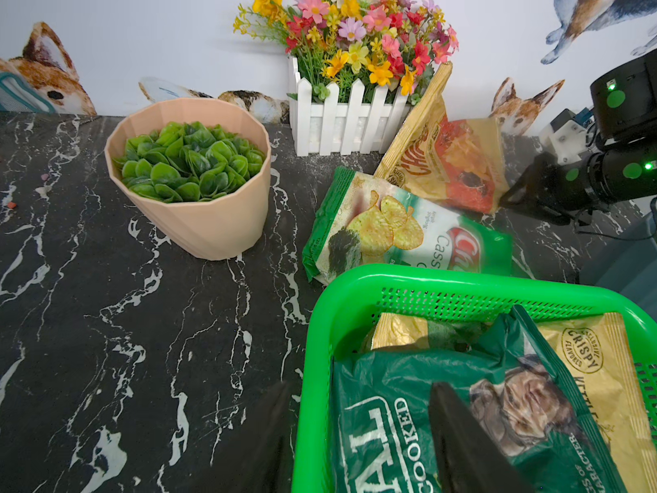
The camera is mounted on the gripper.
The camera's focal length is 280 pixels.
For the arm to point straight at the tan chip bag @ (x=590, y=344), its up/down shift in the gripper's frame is 133 millimeters down.
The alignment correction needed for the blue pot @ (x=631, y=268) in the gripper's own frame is 334 millimeters right and 95 millimeters down.
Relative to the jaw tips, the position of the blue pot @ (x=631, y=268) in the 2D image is higher.
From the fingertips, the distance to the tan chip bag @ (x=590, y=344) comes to 309 millimeters.
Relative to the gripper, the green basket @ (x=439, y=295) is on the right.
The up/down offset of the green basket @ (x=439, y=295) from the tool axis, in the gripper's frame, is 82 millimeters down.
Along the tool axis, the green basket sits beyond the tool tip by 161 millimeters.
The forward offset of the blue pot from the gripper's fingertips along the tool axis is 229 millimeters.
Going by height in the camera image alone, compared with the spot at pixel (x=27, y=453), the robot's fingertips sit higher.
